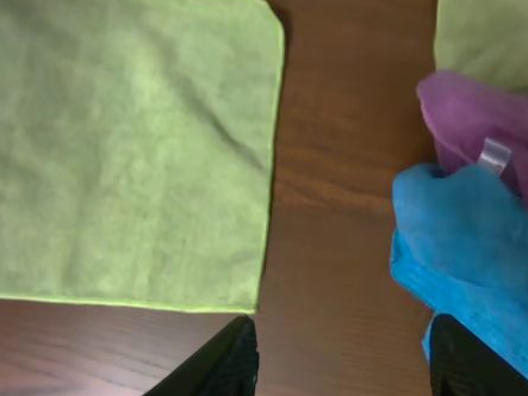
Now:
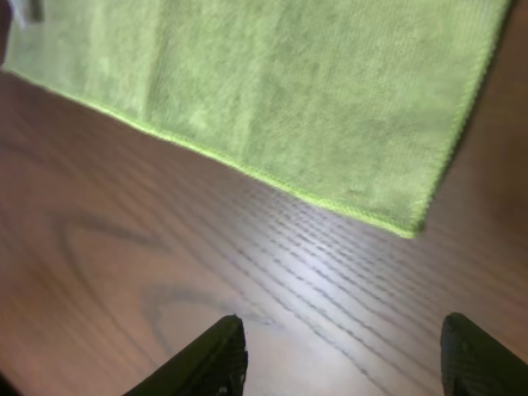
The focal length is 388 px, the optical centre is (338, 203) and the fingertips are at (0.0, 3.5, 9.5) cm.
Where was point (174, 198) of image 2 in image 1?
[84, 344]
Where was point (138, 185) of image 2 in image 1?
[47, 346]
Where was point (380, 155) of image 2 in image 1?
[230, 276]
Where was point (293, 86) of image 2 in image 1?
[172, 252]
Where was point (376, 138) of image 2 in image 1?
[225, 268]
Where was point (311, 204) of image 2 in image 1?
[196, 312]
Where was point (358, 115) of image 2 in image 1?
[213, 259]
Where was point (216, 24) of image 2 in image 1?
[114, 227]
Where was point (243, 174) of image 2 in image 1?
[147, 309]
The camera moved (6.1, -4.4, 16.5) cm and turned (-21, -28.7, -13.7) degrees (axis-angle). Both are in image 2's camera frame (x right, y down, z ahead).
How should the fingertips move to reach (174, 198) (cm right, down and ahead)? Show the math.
In image 1: (84, 344)
Lens distortion: small
With the camera's turn undone = (84, 344) rotated by (21, 28.7, 13.7) degrees = (307, 154)
Shift in x = 307 − 174 = 133 px
Pixels from centre = 307 − 338 = -31 px
Depth = (focal length × move right − pixels from centre × move ahead) / shift = (388 × 6.1 − (-31) × 16.5) / 133 = (2366.8 − (-511.5)) / 133 = 2878.3 / 133 = 21.6 cm
Right of the camera = (x − centre x) × depth / focal length = (174 − 338) × 21.6 / 388 = -9.1 cm
Down from the camera = (y − centre y) × depth / focal length = (198 − 203) × 21.6 / 388 = -0.3 cm
Offset = (right, down, depth) − fingertips = (-9.1, -0.3, 21.6) − (0.0, 3.5, 9.5) = (-9.1, -3.8, 12.1) cm
Is that point where the fingertips would close? no
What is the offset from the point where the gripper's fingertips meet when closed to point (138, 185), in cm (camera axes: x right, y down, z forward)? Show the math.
In image 1: (47, 346)
Lens distortion: small
With the camera's turn undone = (47, 346) rotated by (21, 28.7, 13.7) degrees = (283, 148)
Shift in x = 283 − 138 = 145 px
Pixels from centre = 283 − 338 = -55 px
Depth = (focal length × move right − pixels from centre × move ahead) / shift = (388 × 6.1 − (-55) × 16.5) / 145 = (2366.8 − (-907.5)) / 145 = 3274.3 / 145 = 22.6 cm
Right of the camera = (x − centre x) × depth / focal length = (138 − 338) × 22.6 / 388 = -11.6 cm
Down from the camera = (y − centre y) × depth / focal length = (185 − 203) × 22.6 / 388 = -1.0 cm
Offset = (right, down, depth) − fingertips = (-11.6, -1.0, 22.6) − (0.0, 3.5, 9.5) = (-11.6, -4.5, 13.1) cm
Is that point where the fingertips would close? no
